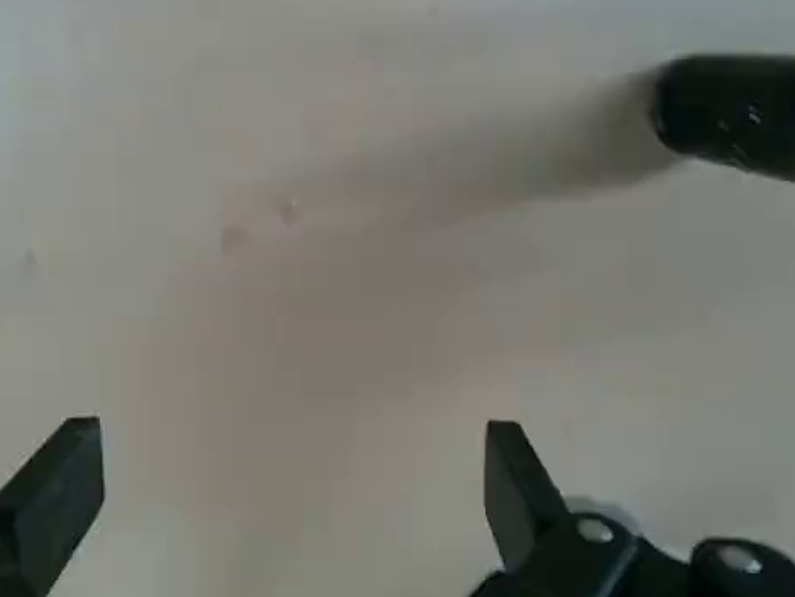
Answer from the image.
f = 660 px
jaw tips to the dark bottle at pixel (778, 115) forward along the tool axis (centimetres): 29
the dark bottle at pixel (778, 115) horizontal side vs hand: right
